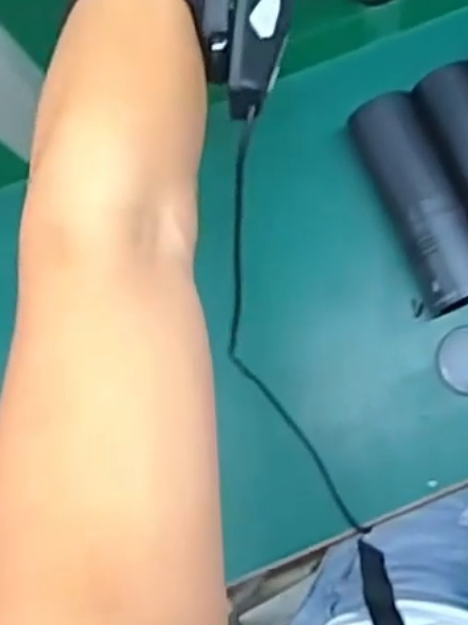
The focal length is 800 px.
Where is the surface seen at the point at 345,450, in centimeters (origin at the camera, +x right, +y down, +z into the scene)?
(8.5, 10.3, 60.6)

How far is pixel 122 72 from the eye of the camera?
0.33m

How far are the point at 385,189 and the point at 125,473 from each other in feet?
1.26

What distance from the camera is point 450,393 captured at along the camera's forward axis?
1.966ft

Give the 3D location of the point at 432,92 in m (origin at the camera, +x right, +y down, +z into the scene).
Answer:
(0.150, -0.167, 0.584)

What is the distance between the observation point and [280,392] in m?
0.62

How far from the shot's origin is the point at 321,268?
2.095 ft

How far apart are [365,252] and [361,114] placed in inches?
4.38

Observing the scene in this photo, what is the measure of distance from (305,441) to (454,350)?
0.428 feet

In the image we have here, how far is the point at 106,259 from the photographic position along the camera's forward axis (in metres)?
0.30

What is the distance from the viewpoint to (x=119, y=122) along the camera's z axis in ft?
1.05

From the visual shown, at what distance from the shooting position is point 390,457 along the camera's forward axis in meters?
0.60

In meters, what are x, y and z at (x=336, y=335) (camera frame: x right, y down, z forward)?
(0.081, 0.017, 0.627)

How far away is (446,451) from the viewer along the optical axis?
592 mm

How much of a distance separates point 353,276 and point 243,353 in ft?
0.35

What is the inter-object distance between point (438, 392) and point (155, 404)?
376mm

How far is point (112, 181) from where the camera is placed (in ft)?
1.02
